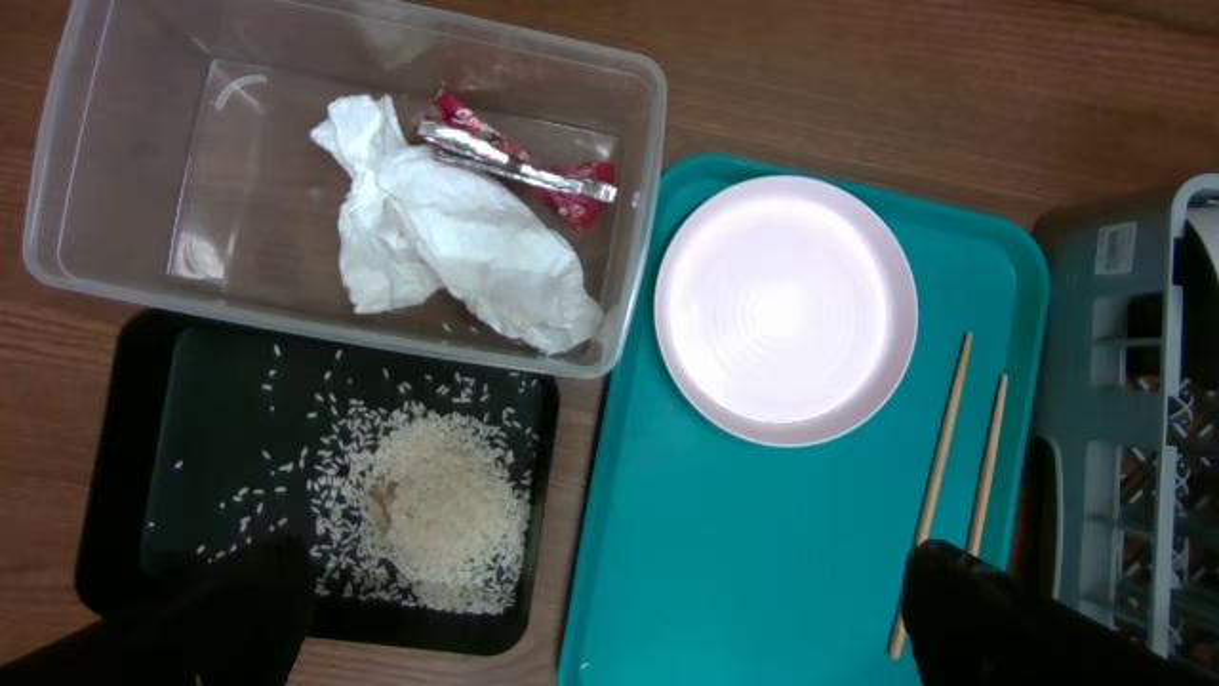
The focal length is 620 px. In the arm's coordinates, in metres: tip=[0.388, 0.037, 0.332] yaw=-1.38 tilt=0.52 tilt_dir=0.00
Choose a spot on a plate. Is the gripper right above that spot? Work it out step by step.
Plate: at (785, 282)
Spot straight below the gripper: (559, 420)
Gap right in the picture ≈ 0.160 m
Gap up in the picture ≈ 0.100 m
Picture right, in the arm's axes = (cos(yaw), sin(yaw)) = (cos(-1.38), sin(-1.38)) = (0.190, -0.982)
Picture up, in the arm's axes = (-sin(yaw), cos(yaw)) = (0.982, 0.190)
Move = gap right * picture right + gap up * picture up = 0.160 * (0.190, -0.982) + 0.100 * (0.982, 0.190) = (0.129, -0.138) m
Target = tip + move = (0.388, 0.037) + (0.129, -0.138) = (0.517, -0.101) m
Length of the move = sqrt(0.129^2 + (-0.138)^2) = 0.189 m
Lined up (within 0.02 m)? 0.189 >= 0.02, so no
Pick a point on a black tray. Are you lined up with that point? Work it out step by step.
Black tray: at (218, 429)
Spot straight below the gripper: (559, 420)
Gap right in the picture ≈ -0.227 m
Gap up in the picture ≈ -0.008 m
Picture right, in the arm's axes = (cos(yaw), sin(yaw)) = (cos(-1.38), sin(-1.38)) = (0.190, -0.982)
Picture up, in the arm's axes = (-sin(yaw), cos(yaw)) = (0.982, 0.190)
Move = gap right * picture right + gap up * picture up = -0.227 * (0.190, -0.982) + (-0.008) * (0.982, 0.190) = (-0.051, 0.221) m
Target = tip + move = (0.388, 0.037) + (-0.051, 0.221) = (0.337, 0.258) m
Length of the move = sqrt((-0.051)^2 + 0.221^2) = 0.227 m
Lined up (within 0.02 m)? 0.227 >= 0.02, so no
